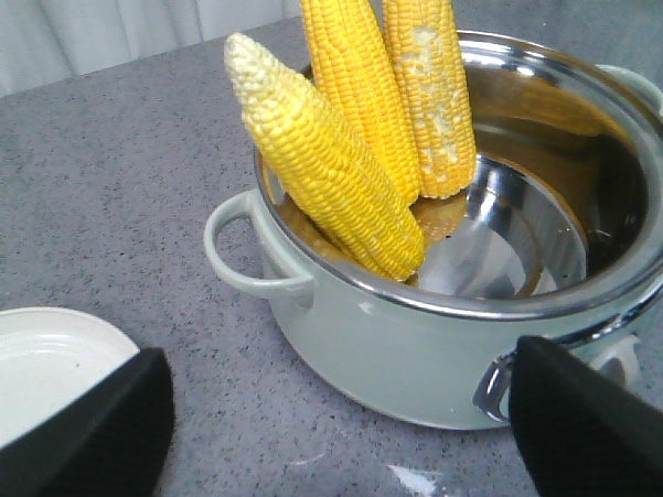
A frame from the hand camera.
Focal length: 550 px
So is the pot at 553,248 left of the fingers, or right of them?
right

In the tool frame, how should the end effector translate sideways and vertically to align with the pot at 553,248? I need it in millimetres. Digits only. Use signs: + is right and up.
148, -69

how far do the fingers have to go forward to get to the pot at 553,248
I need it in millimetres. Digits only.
240

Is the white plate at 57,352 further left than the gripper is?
yes

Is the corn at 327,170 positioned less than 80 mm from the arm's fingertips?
no

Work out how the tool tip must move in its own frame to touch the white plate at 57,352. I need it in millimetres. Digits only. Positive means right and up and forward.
-181, -128, 211

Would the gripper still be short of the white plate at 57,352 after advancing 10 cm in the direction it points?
yes

